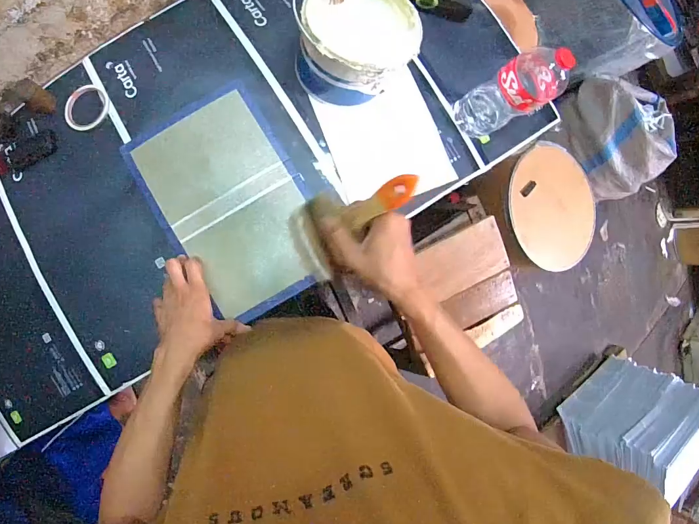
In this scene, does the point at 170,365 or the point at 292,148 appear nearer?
the point at 170,365

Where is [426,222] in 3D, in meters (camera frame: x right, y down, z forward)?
(0.184, -0.093, 0.946)

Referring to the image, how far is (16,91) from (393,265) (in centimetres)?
79.6

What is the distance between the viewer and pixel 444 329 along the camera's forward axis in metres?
0.42

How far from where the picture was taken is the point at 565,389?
6.806 feet

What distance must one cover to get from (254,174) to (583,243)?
1100 millimetres

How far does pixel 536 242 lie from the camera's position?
112.4 centimetres

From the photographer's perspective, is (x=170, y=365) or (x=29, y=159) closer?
(x=170, y=365)

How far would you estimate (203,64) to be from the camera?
0.67m

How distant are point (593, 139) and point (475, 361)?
1302 millimetres

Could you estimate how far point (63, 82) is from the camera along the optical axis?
23.82 inches

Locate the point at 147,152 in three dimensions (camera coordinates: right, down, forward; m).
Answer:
(-0.294, -0.165, 0.524)

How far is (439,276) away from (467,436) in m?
0.66

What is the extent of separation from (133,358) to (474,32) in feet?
3.25

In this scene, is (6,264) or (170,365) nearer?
(170,365)

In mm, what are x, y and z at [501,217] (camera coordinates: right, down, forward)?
(441, -126, 1098)

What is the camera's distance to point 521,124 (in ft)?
2.65

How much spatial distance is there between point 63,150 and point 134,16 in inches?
12.46

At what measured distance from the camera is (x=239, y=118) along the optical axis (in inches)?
21.87

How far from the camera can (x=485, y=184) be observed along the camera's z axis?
1.06 metres

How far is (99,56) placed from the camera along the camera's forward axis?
0.62m
